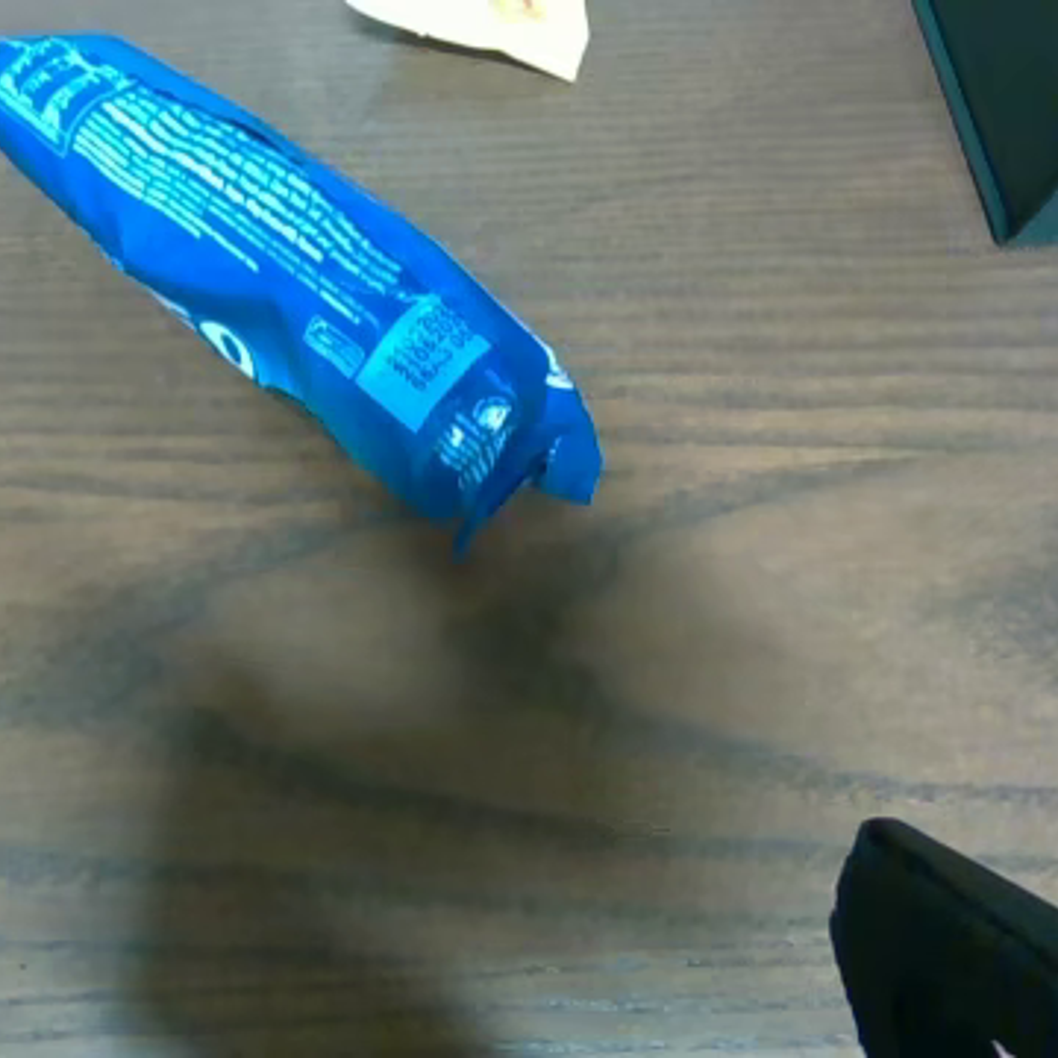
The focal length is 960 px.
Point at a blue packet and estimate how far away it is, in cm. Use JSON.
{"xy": [333, 304], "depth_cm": 18.8}
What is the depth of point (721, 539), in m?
0.210
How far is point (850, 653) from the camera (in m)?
0.199
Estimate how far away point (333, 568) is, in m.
0.210
